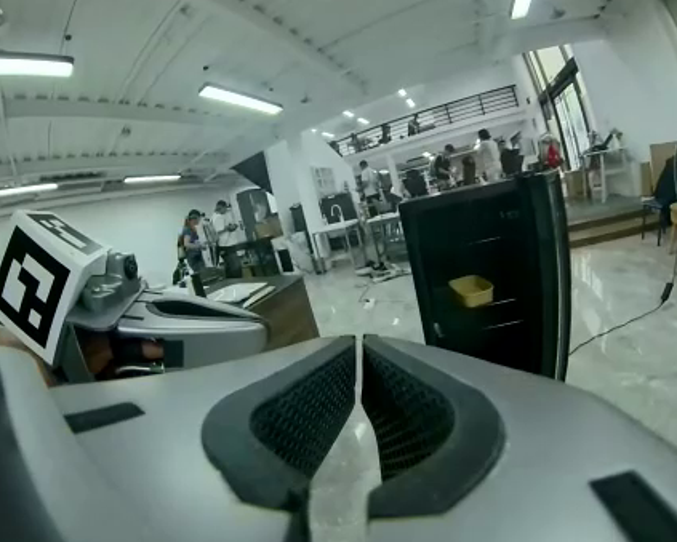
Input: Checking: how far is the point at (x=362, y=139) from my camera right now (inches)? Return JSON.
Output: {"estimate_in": 210}
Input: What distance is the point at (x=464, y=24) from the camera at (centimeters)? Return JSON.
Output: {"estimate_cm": 171}
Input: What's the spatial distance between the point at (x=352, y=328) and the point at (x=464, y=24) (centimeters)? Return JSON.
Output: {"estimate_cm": 370}
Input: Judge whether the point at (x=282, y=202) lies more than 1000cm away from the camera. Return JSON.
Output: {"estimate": false}
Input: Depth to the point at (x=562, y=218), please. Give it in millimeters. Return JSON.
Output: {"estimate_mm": 680}
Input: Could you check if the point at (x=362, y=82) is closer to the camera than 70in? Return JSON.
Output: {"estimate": false}
